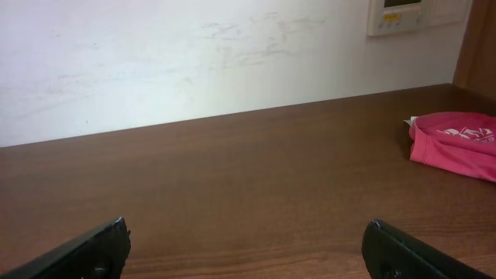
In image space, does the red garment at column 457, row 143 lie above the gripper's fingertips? Yes.
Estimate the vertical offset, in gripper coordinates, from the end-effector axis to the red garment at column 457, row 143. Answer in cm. The up/down offset of the red garment at column 457, row 143 from the tool axis, in the end effector's frame, is 9.3 cm down.
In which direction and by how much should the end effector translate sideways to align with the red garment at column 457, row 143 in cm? The left/right displacement of the red garment at column 457, row 143 relative to the tool tip is 32.1 cm right.
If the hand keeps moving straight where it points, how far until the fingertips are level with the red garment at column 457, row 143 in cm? Along the tool axis, the red garment at column 457, row 143 sits beyond the tool tip by 27.2 cm.
